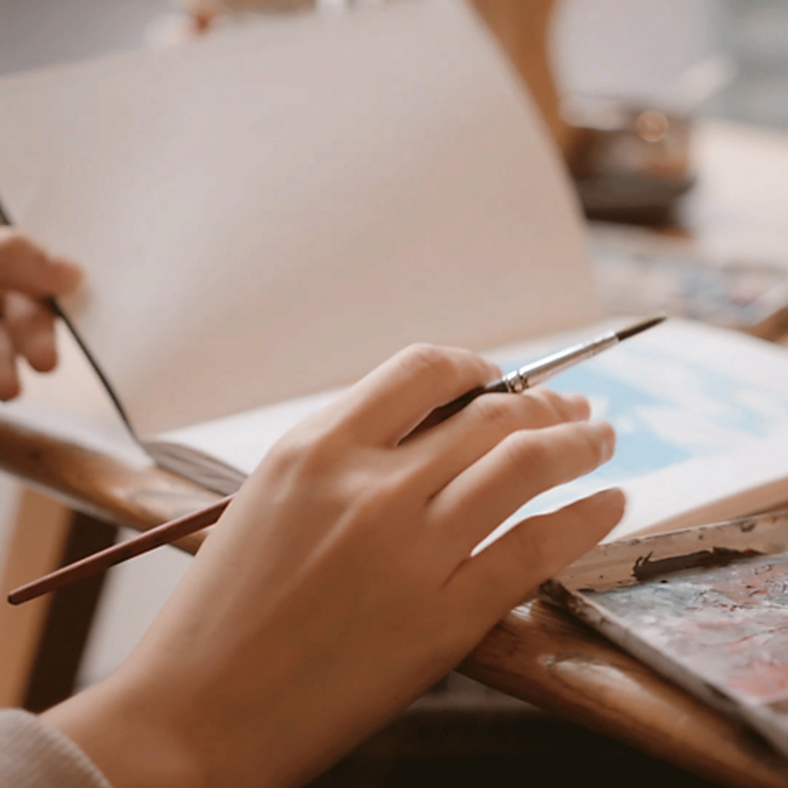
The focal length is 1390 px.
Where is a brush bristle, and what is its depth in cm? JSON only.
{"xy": [641, 327], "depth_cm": 41.1}
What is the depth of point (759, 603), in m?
0.363
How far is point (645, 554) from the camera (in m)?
0.375
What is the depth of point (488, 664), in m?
0.352
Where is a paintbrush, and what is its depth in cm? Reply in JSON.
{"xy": [432, 419], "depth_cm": 38.9}
